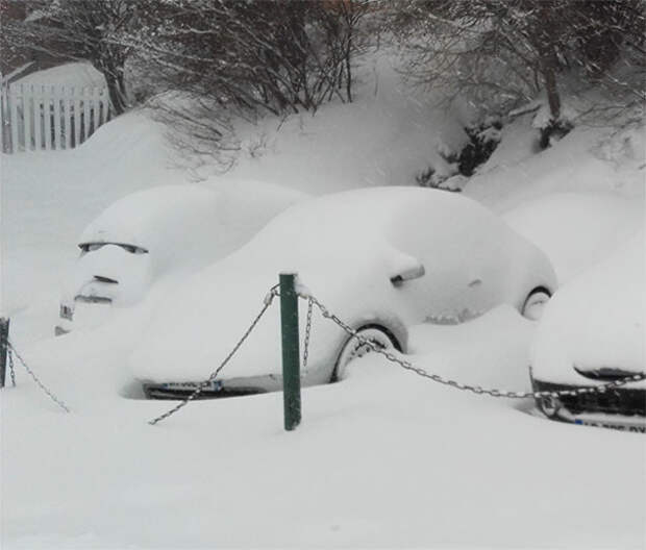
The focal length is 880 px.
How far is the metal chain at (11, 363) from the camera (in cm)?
626.6
